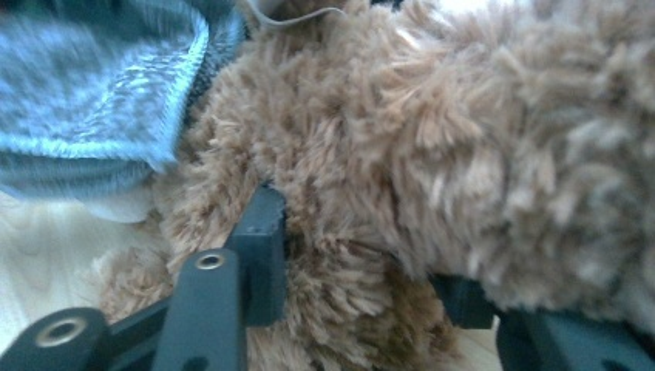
i need the depth for the brown fur at pixel (402, 178)
Options: 4.2 centimeters | 7.6 centimeters | 13.9 centimeters
Answer: 7.6 centimeters
From the camera's point of view, is pixel (464, 286) or pixel (308, 116) farther away?
Options: pixel (464, 286) | pixel (308, 116)
Answer: pixel (308, 116)
Would pixel (450, 87) be more than 10 centimeters from the camera in this shot?
Options: No | Yes
Answer: No
Where along the depth axis is pixel (552, 220), counting from the camera?
Options: 6.0 centimeters | 1.8 centimeters | 2.7 centimeters | 4.0 centimeters
Answer: 6.0 centimeters
what's the real distance pixel (478, 107) to pixel (552, 220)
Options: 1.3 centimeters | 2.5 centimeters | 0.6 centimeters
Answer: 2.5 centimeters
